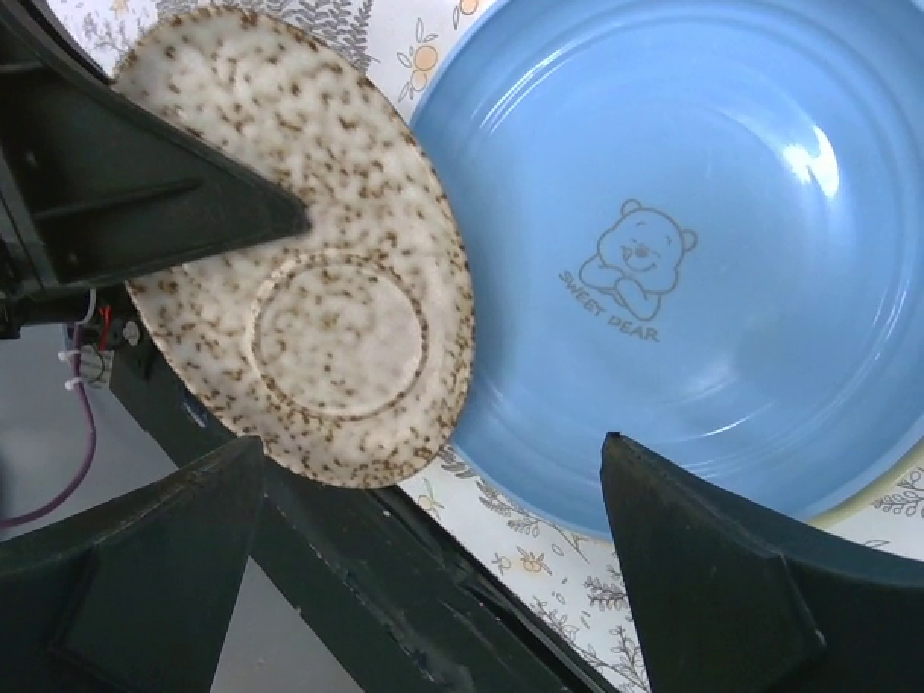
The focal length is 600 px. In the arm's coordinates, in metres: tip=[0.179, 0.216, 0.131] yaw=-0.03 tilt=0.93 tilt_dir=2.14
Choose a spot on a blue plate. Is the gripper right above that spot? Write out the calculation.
Blue plate: pixel (683, 181)
Going straight down, the gripper lands at: (591, 391)
Error right in the picture ≈ 0.030 m
Error up in the picture ≈ 0.075 m
Picture right, in the arm's axes = (cos(yaw), sin(yaw)) = (cos(-0.03), sin(-0.03)) = (1.000, -0.030)
Picture up, in the arm's axes = (-sin(yaw), cos(yaw)) = (0.030, 1.000)
Move = error right · picture right + error up · picture up = 0.030 · (1.000, -0.030) + 0.075 · (0.030, 1.000) = (0.032, 0.074) m
New position = tip + move = (0.179, 0.216) + (0.032, 0.074) = (0.211, 0.290) m
Distance to move = √(0.032² + 0.074²) = 0.081 m
Lined up (within 0.02 m)? 0.081 ≥ 0.02, so no
